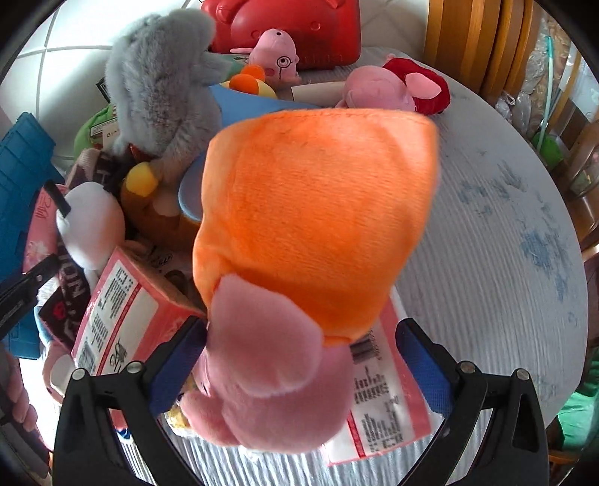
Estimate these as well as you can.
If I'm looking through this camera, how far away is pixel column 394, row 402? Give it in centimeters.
around 11.7 cm

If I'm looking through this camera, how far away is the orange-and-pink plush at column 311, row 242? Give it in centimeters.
around 7.8 cm

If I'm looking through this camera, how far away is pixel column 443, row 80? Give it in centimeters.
around 21.6 cm

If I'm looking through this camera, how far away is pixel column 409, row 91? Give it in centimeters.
around 20.4 cm

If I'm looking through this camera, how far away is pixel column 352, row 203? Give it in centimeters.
around 7.3 cm

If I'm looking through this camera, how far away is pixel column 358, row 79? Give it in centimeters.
around 19.9 cm

